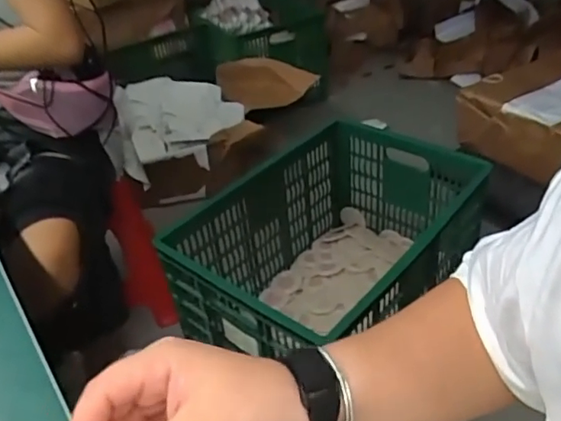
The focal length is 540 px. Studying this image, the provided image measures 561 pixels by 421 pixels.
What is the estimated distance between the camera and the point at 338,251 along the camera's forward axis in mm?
1465

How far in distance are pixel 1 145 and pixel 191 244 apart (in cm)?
43.3

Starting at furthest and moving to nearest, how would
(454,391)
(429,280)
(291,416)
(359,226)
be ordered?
(359,226) > (429,280) > (454,391) > (291,416)

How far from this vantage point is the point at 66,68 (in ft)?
3.433

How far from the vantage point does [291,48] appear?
231.5 cm

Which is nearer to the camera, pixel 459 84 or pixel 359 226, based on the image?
pixel 359 226

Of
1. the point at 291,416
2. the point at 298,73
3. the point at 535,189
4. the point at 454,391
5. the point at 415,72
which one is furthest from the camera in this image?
the point at 415,72

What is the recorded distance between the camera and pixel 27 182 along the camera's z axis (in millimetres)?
1037

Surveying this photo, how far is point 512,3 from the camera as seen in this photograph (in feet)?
7.363

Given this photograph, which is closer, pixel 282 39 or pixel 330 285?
pixel 330 285

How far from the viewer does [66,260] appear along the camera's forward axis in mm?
968

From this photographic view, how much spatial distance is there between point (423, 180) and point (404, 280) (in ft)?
1.407

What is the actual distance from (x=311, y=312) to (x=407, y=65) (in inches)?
63.24

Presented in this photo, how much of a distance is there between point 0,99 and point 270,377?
3.095ft

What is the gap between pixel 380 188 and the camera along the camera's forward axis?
4.880 feet

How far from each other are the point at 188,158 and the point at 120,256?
0.590m

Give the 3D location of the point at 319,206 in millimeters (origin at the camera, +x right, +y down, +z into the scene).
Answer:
(111, -11, 1541)

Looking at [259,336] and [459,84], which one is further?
[459,84]

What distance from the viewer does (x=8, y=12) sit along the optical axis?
0.966 m

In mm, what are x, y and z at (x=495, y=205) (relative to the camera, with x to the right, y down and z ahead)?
(570, -12, 1413)

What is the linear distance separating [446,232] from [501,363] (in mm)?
839

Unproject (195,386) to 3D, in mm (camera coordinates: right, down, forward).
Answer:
(-48, 99, 313)

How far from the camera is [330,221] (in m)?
1.588
